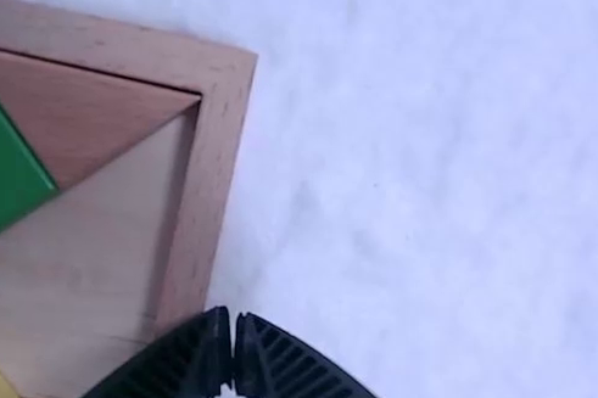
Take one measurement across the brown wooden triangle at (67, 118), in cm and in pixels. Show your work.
Physical size: about 2.4 cm
Endpoints: (54, 179), (79, 68)
Size in pixels = sqrt((79 - 54)^2 + (179 - 68)^2) = 114 px
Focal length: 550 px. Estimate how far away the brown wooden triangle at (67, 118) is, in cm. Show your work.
Distance from the camera = focal length * physical size / size in pixels = 550 * 2.4 / 114 = 11.6 cm
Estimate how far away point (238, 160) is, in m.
0.128
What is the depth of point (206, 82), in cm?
11.7
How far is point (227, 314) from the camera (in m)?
0.130
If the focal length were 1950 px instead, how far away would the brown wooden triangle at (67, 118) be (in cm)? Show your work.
Distance from the camera = focal length * physical size / size in pixels = 1950 * 2.4 / 114 = 41.1 cm
